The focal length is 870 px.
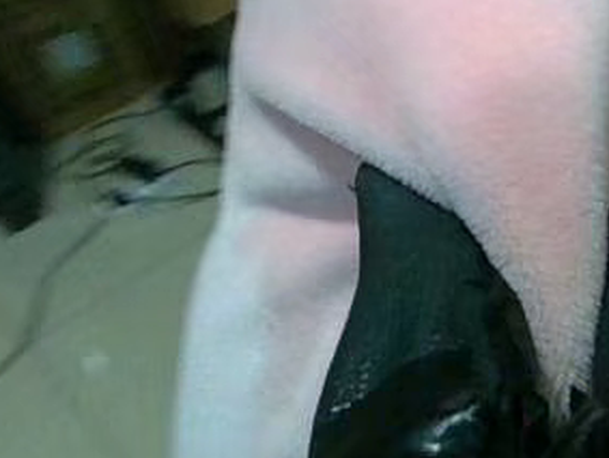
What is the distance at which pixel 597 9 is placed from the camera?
0.08 metres

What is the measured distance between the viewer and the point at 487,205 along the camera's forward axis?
0.221 feet

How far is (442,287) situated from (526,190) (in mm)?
10

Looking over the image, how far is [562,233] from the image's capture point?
0.07 meters

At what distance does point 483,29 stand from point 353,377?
1.29 inches

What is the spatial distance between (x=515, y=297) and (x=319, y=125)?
1.48 inches

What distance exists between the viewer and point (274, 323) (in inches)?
4.43

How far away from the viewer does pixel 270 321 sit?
0.370ft

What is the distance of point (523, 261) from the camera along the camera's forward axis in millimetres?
65

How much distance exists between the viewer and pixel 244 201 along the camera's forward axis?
119 millimetres

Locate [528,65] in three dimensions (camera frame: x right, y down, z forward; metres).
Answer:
(0.019, -0.014, 0.070)

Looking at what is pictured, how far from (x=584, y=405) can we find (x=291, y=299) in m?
0.05

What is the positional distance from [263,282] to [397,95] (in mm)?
41

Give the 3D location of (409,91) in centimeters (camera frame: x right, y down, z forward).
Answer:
(1.0, -1.2, 7.8)

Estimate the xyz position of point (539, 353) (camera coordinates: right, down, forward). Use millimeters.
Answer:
(17, 9, 63)

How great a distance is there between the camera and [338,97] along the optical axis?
0.09 meters

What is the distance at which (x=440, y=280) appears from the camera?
2.54 inches
